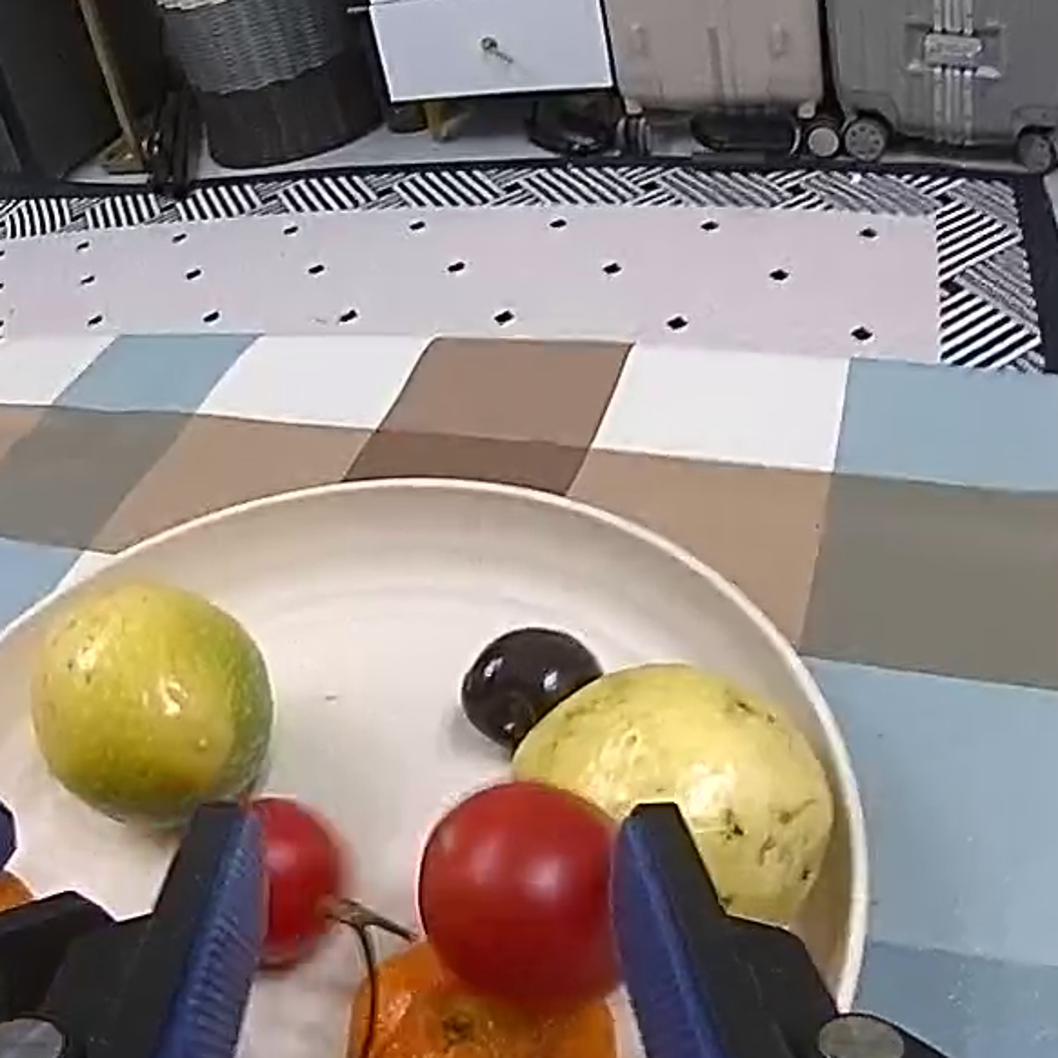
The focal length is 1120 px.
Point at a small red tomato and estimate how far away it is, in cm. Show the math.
Pixel: (297, 844)
Edges: (295, 802), (306, 949)
Size in pixels = sqrt((306 - 295)**2 + (949 - 802)**2) = 147 px
Real size ~ 2.7 cm
Depth = focal length * real size / size in pixels = 1120 * 2.7 / 147 = 20.6 cm
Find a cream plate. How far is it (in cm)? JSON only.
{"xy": [368, 589], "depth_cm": 25.7}
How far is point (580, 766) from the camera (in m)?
0.163
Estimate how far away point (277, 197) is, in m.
1.620
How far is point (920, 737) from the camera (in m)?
0.208
